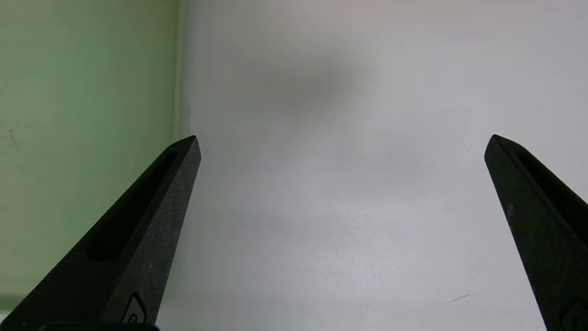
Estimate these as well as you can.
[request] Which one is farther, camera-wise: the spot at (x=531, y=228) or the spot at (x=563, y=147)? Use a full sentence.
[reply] Measured from the camera, the farther of the spot at (x=531, y=228) and the spot at (x=563, y=147) is the spot at (x=563, y=147).
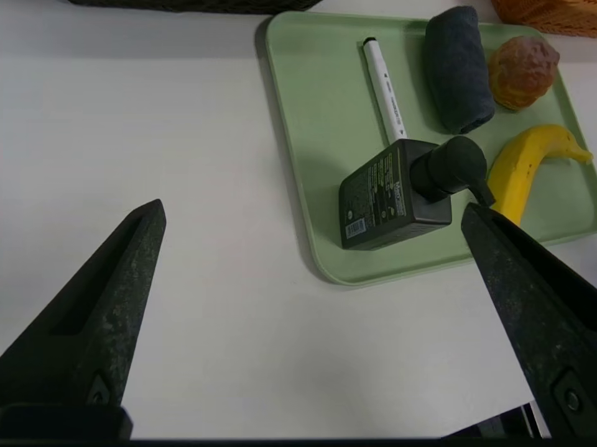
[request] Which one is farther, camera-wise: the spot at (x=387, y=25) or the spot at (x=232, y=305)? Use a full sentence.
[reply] Measured from the camera, the farther of the spot at (x=387, y=25) and the spot at (x=232, y=305) is the spot at (x=387, y=25).
